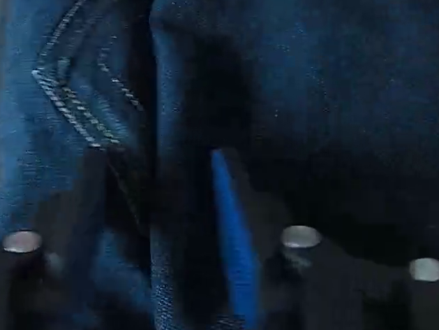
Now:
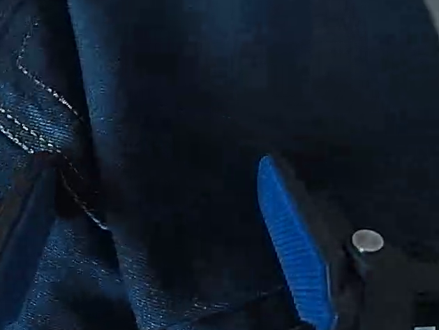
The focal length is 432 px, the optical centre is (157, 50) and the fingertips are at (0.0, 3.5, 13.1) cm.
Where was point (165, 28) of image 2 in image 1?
[242, 45]
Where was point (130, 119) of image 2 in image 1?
[191, 129]
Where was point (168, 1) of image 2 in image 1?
[250, 19]
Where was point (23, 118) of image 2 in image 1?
[94, 112]
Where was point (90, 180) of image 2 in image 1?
[145, 184]
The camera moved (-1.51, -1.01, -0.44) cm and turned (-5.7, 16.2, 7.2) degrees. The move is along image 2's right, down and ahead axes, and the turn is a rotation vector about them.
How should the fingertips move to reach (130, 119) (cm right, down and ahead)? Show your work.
Same point in image 1: (191, 129)
Lens distortion: small
Corrected for the turn = (191, 129) rotated by (5.7, -16.2, -7.2) degrees = (75, 89)
Shift in x = 75 - 130 = -55 px
Pixels from centre = 75 - 157 = -82 px
Depth = (focal length * move right - pixels from centre * move ahead) / shift = (432 * (-1.51) - (-82) * (-0.44)) / (-55) = (-652.32 - 36.08) / (-55) = -688.4 / (-55) = 12.5 cm
Right of the camera = (x - centre x) * depth / focal length = (130 - 157) * 12.5 / 432 = -0.8 cm
Down from the camera = (y - centre y) * depth / focal length = (119 - 50) * 12.5 / 432 = 2.0 cm
Offset = (right, down, depth) - fingertips = (-0.8, 2.0, 12.5) - (0.0, 3.5, 13.1) = (-0.8, -1.5, -0.6) cm
If I closed now, would that point be between the fingertips? maybe
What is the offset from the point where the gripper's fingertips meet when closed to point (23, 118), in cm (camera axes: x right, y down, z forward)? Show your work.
Same point in image 1: (94, 112)
Lens distortion: too large to triangulate
Estimated depth ~ 13.3 cm
Right of the camera ~ -4.3 cm
Down from the camera ~ 2.2 cm
Offset = (right, down, depth) - fingertips = (-4.3, 2.2, 13.3) - (0.0, 3.5, 13.1) = (-4.3, -1.3, 0.2) cm
If I closed now, would that point be between the fingertips? maybe
